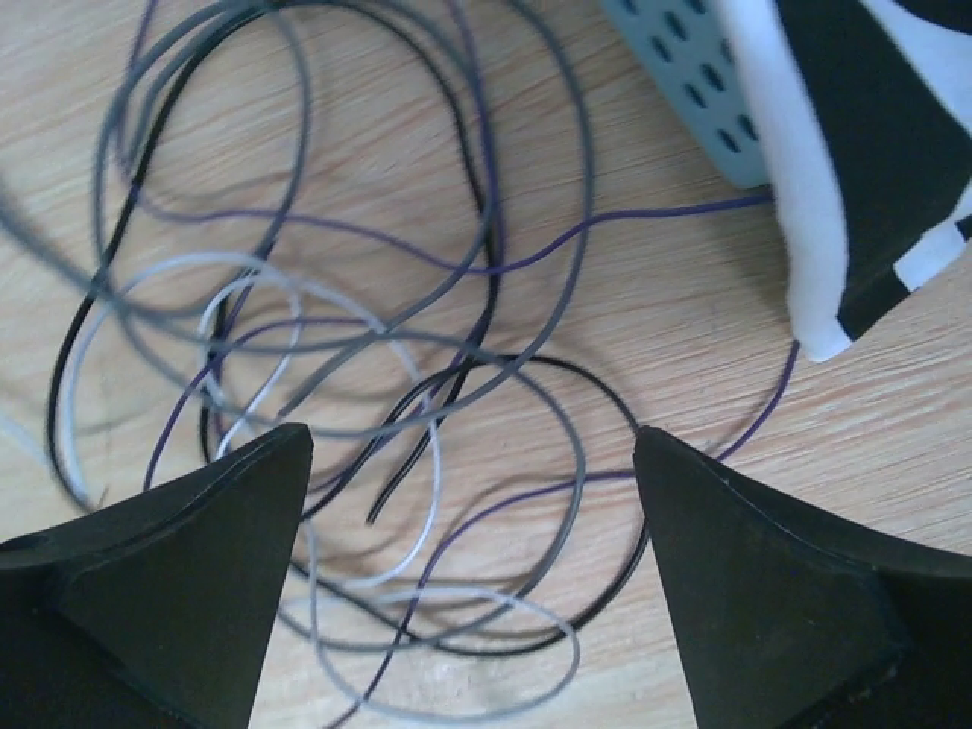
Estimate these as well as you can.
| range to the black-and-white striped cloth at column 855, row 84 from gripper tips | 10.5 centimeters. |
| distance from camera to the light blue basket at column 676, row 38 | 14.1 centimeters. |
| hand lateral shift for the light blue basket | Right by 5.0 centimeters. |
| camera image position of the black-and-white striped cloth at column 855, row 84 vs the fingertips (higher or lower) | Higher. |
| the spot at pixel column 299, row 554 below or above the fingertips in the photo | Below. |
